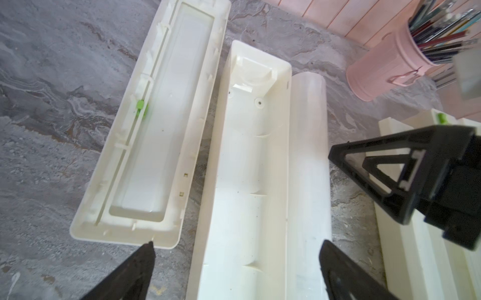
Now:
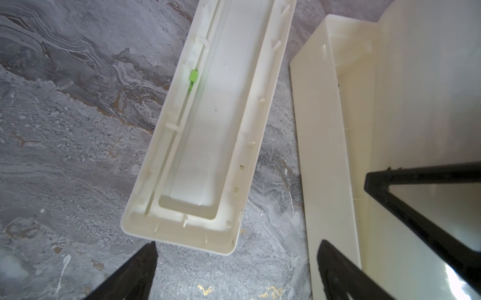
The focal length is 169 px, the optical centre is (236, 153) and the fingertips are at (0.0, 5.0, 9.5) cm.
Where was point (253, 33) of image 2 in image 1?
[192, 71]
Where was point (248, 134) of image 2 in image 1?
[190, 147]
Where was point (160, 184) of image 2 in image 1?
[110, 195]
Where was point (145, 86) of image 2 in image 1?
[98, 115]
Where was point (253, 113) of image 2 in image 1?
[193, 130]
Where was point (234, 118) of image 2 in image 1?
[178, 136]
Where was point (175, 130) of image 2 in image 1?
[124, 149]
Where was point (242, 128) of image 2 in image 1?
[185, 143]
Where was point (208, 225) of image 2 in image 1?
[156, 226]
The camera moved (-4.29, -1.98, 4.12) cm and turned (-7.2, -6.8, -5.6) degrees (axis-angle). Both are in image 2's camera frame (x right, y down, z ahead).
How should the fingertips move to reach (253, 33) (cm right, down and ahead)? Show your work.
Match in image 1: (192, 71)
Lens distortion: small
Without the rotation = (192, 71) rotated by (7.2, 6.8, 5.6) degrees = (220, 42)
Shift in x = 220 − 253 = -33 px
Pixels from centre = 220 − 236 = -16 px
Depth = (focal length × move right − pixels from centre × move ahead) / shift = (169 × (-4.29) − (-16) × 4.12) / (-33) = (-725.01 − (-65.92)) / (-33) = -659.09 / (-33) = 20.0 cm
Right of the camera ≈ 2.0 cm
Down from the camera ≈ -13.3 cm
Offset = (right, down, depth) − fingertips = (2.0, -13.3, 20.0) − (0.0, 5.0, 9.5) = (2.0, -18.3, 10.5) cm
Between the fingers? no
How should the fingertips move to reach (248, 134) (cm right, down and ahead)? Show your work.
Match in image 1: (190, 147)
Lens distortion: small
Without the rotation = (190, 147) rotated by (7.2, 6.8, 5.6) degrees = (212, 122)
Shift in x = 212 − 248 = -36 px
Pixels from centre = 212 − 236 = -24 px
Depth = (focal length × move right − pixels from centre × move ahead) / shift = (169 × (-4.29) − (-24) × 4.12) / (-36) = (-725.01 − (-98.88)) / (-36) = -626.13 / (-36) = 17.4 cm
Right of the camera ≈ 1.3 cm
Down from the camera ≈ -1.8 cm
Offset = (right, down, depth) − fingertips = (1.3, -1.8, 17.4) − (0.0, 5.0, 9.5) = (1.3, -6.8, 7.9) cm
Between the fingers? no
